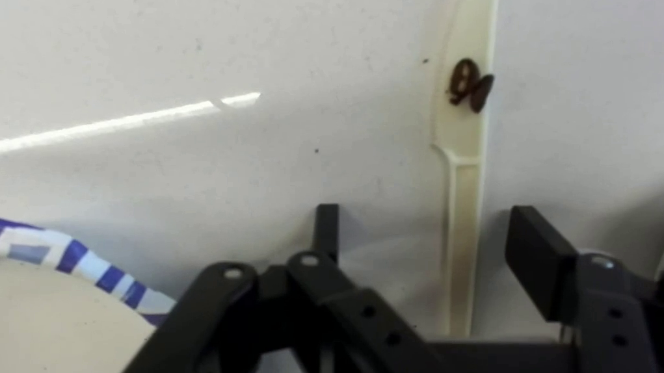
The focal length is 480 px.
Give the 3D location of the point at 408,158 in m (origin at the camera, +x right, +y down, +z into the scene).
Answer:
(0.026, -0.010, 0.160)

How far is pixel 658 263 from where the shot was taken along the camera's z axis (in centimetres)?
17.9

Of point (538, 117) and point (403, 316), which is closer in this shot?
point (538, 117)

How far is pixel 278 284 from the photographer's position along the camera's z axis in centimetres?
12.1

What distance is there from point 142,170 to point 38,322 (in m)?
0.072

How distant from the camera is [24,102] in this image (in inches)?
5.81

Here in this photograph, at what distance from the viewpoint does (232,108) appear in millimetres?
151

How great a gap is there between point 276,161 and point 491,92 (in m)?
0.073

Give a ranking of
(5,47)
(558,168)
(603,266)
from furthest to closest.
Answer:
(558,168), (5,47), (603,266)

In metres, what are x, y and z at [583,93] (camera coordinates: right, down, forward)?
(0.082, -0.030, 0.155)

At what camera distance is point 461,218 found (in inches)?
6.60

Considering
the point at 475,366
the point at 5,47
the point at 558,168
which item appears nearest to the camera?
the point at 475,366

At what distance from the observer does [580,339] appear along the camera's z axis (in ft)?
0.287

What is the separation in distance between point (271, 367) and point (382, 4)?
0.139 m

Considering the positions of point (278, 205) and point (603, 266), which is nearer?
point (603, 266)

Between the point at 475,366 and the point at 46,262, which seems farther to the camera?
the point at 46,262

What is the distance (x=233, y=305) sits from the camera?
10.4 cm

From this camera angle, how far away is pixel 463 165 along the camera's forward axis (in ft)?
0.525

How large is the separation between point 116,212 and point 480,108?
0.407 ft

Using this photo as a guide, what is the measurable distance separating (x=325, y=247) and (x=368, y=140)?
0.140 ft

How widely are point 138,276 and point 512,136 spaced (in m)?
0.138

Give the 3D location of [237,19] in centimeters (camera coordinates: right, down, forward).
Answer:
(-2.8, -5.0, 14.2)

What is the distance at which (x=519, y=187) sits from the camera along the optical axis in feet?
0.543
